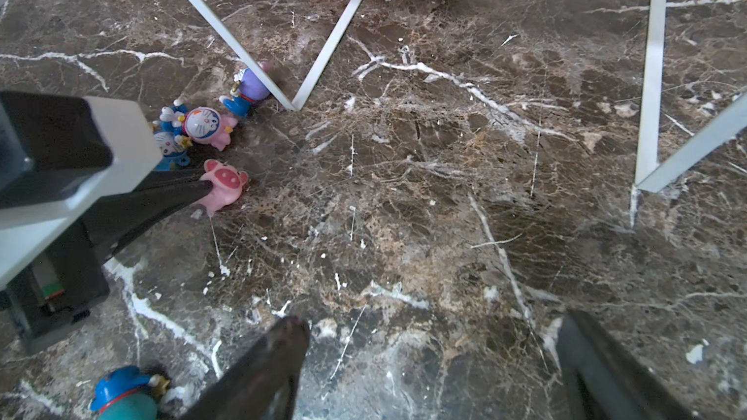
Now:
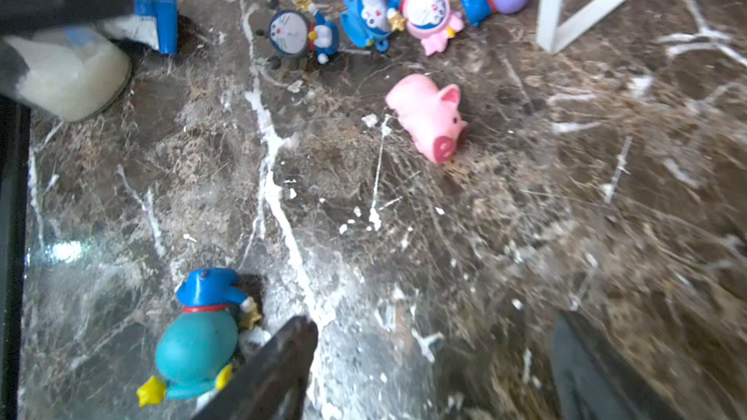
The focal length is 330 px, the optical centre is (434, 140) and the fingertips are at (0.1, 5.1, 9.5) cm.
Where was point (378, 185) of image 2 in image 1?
[219, 249]
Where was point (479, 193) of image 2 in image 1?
[284, 213]
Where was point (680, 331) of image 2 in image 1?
[399, 213]
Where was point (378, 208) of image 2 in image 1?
[224, 263]
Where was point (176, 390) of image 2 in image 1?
out of view
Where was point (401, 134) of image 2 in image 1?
[223, 210]
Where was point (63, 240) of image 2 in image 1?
out of view
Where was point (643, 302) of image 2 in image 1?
[380, 211]
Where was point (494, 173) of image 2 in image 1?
[288, 197]
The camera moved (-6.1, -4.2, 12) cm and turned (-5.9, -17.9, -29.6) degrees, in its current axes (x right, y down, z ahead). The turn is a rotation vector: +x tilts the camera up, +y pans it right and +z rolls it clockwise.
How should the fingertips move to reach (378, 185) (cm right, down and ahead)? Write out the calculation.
Match in image 1: (219, 249)
Lens distortion: small, but non-square pixels can throw off triangulation
Depth by eye: about 17.7 cm
Right of the camera: about -3.0 cm
Down from the camera: about 2.2 cm
Offset = (right, down, depth) - fingertips = (-3.0, 2.2, 17.7) - (0.1, 5.1, 9.5) = (-3.1, -2.9, 8.2) cm
Between the fingers? no
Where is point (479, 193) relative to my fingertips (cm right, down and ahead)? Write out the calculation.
Match in image 1: (284, 213)
Lens distortion: small
Corrected for the turn = (284, 213) rotated by (5.9, 17.9, 29.6) degrees = (387, 124)
Disparity in x = 387 - 479 = -92 px
Pixels from centre = 387 - 434 = -47 px
Depth = (focal length * move right - pixels from centre * move ahead) / disparity = (330 * (-6.1) - (-47) * 12) / (-92) = (-2013 - (-564)) / (-92) = -1449 / (-92) = 15.8 cm
Right of the camera: about 2.2 cm
Down from the camera: about 2.3 cm
Offset = (right, down, depth) - fingertips = (2.2, 2.3, 15.8) - (0.1, 5.1, 9.5) = (2.1, -2.8, 6.3) cm
Between the fingers? no
